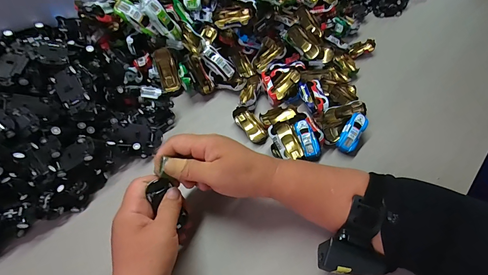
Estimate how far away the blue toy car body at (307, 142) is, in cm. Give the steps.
Opposite edges: (300, 119), (316, 160)
Real span ≈ 6.7 cm
Span in the image = sqrt((316 - 300)^2 + (160 - 119)^2) = 44 px
Focal length ≈ 280 px
Distance from the camera = focal length * real span / span in the image = 280 * 6.7 / 44 = 42.6 cm
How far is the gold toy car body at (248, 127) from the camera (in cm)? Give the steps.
Opposite edges: (236, 107), (265, 142)
Real span ≈ 6.9 cm
Span in the image = sqrt((265 - 236)^2 + (142 - 107)^2) = 45 px
Distance from the camera = focal length * real span / span in the image = 280 * 6.9 / 45 = 42.9 cm
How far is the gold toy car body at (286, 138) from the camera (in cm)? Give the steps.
Opposite edges: (278, 122), (294, 159)
Real span ≈ 6.0 cm
Span in the image = sqrt((294 - 278)^2 + (159 - 122)^2) = 40 px
Distance from the camera = focal length * real span / span in the image = 280 * 6.0 / 40 = 42.0 cm
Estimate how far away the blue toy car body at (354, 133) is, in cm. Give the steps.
Opposite edges: (362, 113), (342, 152)
Real span ≈ 6.7 cm
Span in the image = sqrt((362 - 342)^2 + (152 - 113)^2) = 44 px
Distance from the camera = focal length * real span / span in the image = 280 * 6.7 / 44 = 42.6 cm
